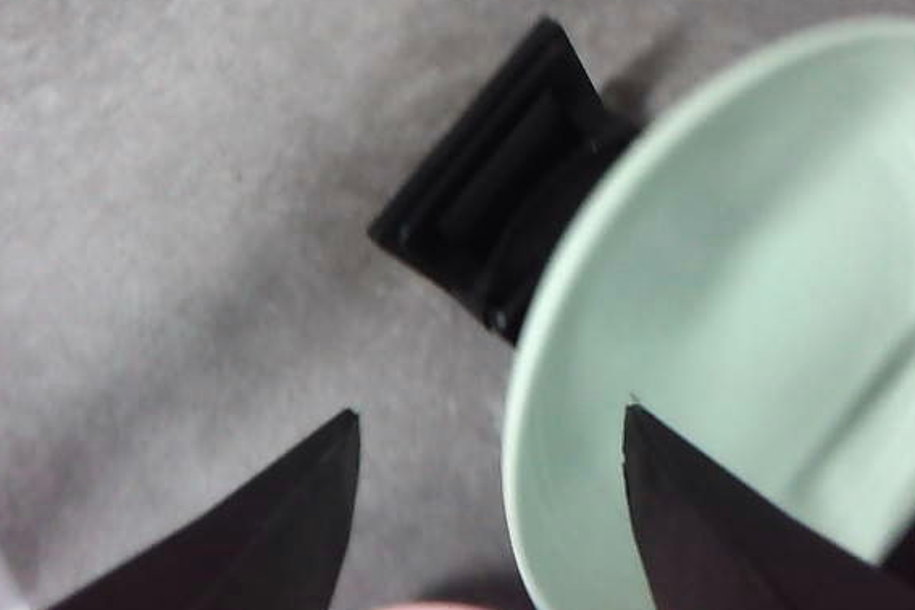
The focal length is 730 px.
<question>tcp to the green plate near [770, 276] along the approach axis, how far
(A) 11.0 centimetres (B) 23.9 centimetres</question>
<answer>A</answer>
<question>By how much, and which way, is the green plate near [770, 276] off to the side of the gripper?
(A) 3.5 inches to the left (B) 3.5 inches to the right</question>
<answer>B</answer>
